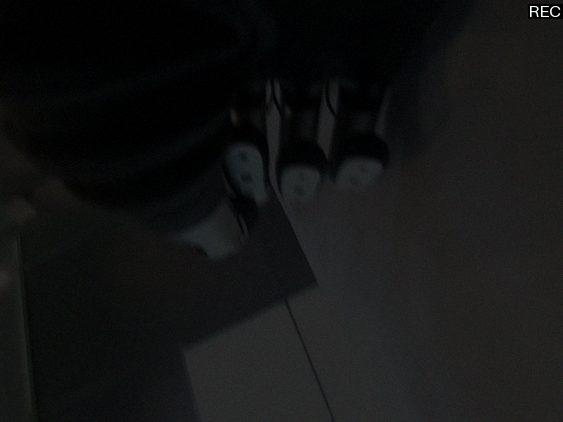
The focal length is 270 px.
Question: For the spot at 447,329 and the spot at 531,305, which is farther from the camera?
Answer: The spot at 447,329.

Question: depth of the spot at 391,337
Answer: 213 mm.

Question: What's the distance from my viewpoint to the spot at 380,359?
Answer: 248 mm.

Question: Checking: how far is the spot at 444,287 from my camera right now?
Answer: 135 mm.

